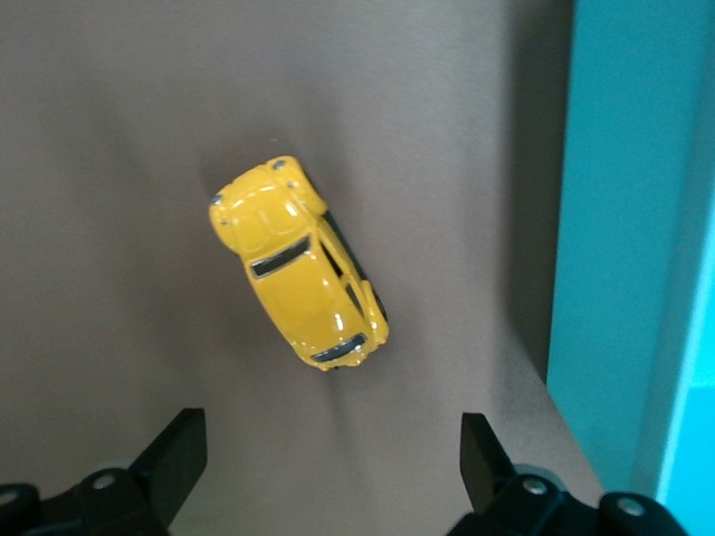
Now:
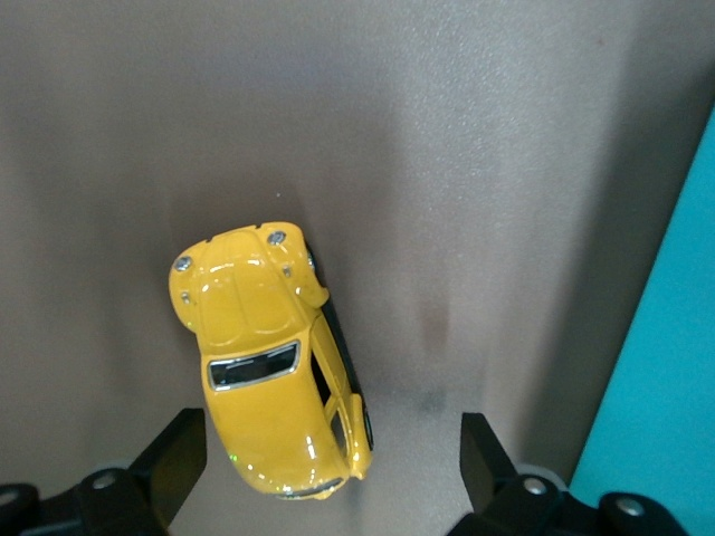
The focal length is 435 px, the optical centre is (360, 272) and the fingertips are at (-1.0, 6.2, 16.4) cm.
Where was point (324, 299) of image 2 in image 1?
[324, 209]
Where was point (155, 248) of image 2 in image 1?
[194, 201]
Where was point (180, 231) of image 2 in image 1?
[209, 184]
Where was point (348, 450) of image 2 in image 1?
[364, 315]
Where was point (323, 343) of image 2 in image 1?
[330, 239]
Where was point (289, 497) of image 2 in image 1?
[328, 361]
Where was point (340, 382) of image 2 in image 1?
[347, 264]
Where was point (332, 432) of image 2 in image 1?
[348, 298]
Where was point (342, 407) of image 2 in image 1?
[352, 281]
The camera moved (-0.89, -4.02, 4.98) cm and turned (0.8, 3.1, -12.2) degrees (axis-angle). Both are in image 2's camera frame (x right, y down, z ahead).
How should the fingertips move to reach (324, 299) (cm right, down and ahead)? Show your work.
Match in image 1: (324, 209)
Lens distortion: small
Without the rotation = (324, 209) rotated by (-0.8, -3.1, 12.2) degrees = (314, 206)
Disparity in y = 206 − 299 = -93 px
Pixels from centre = 206 − 272 = -66 px
Depth = (focal length × move down − pixels from centre × move ahead) ÷ disparity = (435 × (-4.02) − (-66) × 4.98) ÷ (-93) = (-1748.7 − (-328.68)) ÷ (-93) = -1420.02 ÷ (-93) = 15.3 cm
Right of the camera = (x − centre x) × depth ÷ focal length = (324 − 360) × 15.3 ÷ 435 = -1.3 cm
Down from the camera = (y − centre y) × depth ÷ focal length = (299 − 272) × 15.3 ÷ 435 = 0.9 cm
From the fingertips = (right, down, depth) − fingertips = (-1.3, 0.9, 15.3) − (-1.0, 6.2, 16.4) = (-0.3, -5.3, -1.1) cm
Between the fingers? no
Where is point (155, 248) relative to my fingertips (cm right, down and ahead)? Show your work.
Match in image 1: (194, 201)
Lens distortion: small
Without the rotation = (194, 201) rotated by (-0.8, -3.1, 12.2) degrees = (186, 169)
Disparity in y = 169 − 248 = -79 px
Pixels from centre = 169 − 272 = -103 px
Depth = (focal length × move down − pixels from centre × move ahead) ÷ disparity = (435 × (-4.02) − (-103) × 4.98) ÷ (-79) = (-1748.7 − (-512.94)) ÷ (-79) = -1235.76 ÷ (-79) = 15.6 cm
Right of the camera = (x − centre x) × depth ÷ focal length = (155 − 360) × 15.6 ÷ 435 = -7.4 cm
Down from the camera = (y − centre y) × depth ÷ focal length = (248 − 272) × 15.6 ÷ 435 = -0.9 cm
From the fingertips = (right, down, depth) − fingertips = (-7.4, -0.9, 15.6) − (-1.0, 6.2, 16.4) = (-6.4, -7.1, -0.8) cm
Between the fingers? no
